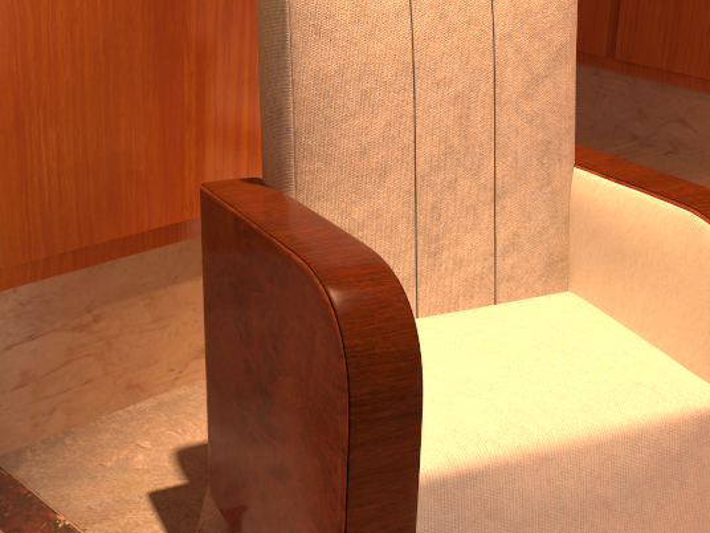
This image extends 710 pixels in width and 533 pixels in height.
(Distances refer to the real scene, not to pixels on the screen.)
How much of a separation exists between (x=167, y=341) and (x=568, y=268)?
2.71 ft

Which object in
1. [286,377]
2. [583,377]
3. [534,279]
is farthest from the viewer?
[534,279]

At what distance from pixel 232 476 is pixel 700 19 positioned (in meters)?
2.70

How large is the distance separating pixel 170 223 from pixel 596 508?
0.99 meters

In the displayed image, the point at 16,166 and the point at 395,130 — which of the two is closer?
the point at 395,130

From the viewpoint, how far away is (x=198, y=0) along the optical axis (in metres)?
2.11

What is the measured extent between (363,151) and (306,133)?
0.09 m

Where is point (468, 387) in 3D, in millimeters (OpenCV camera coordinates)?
(158, 167, 1651)

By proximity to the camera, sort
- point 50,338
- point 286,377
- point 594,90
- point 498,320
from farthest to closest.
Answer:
point 594,90, point 50,338, point 498,320, point 286,377

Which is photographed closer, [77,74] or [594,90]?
[77,74]

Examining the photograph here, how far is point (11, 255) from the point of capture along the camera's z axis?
79.2 inches

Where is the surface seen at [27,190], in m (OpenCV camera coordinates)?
(-0.55, -0.13, 1.99)

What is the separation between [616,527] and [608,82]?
287cm

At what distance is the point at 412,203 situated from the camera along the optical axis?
1.83 metres

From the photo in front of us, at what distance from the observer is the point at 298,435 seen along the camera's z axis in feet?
5.15

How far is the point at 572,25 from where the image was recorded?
1920mm

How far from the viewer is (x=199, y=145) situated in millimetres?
2219

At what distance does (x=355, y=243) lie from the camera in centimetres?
155

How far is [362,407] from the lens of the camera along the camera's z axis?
1.42m

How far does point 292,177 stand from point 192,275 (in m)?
0.63

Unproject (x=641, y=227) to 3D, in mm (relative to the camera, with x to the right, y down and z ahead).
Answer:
(450, -61, 1828)

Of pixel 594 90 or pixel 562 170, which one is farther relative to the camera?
pixel 594 90

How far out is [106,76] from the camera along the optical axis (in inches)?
80.0
